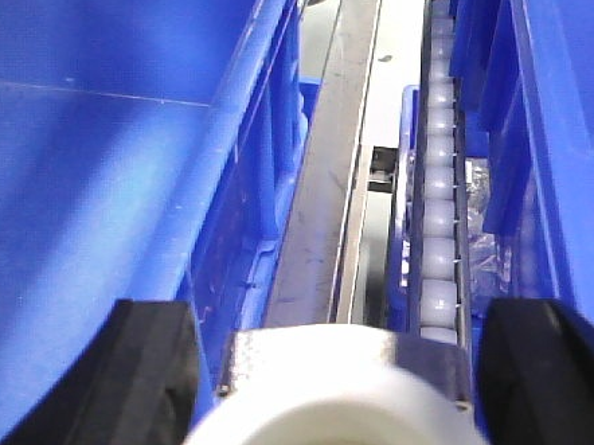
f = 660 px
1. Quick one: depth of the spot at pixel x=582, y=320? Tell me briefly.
10.1 centimetres or so.
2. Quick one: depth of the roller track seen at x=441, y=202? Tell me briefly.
47.9 centimetres or so.
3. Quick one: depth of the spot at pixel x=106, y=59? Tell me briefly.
51.1 centimetres or so.
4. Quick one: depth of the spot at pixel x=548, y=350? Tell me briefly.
9.8 centimetres or so.
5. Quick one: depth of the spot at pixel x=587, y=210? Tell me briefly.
23.4 centimetres or so.
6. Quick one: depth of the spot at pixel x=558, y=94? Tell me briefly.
27.6 centimetres or so.
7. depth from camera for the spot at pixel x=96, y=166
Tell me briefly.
48.2 centimetres, roughly.
